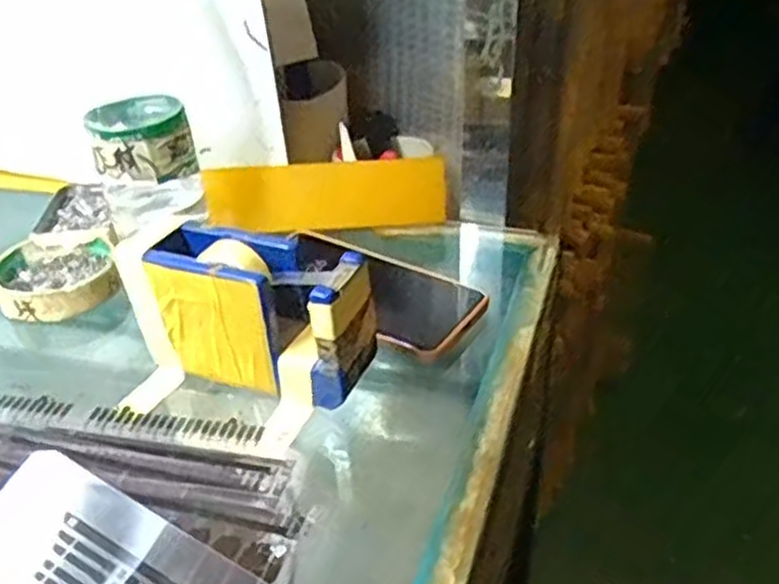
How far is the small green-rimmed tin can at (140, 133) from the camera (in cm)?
49.5
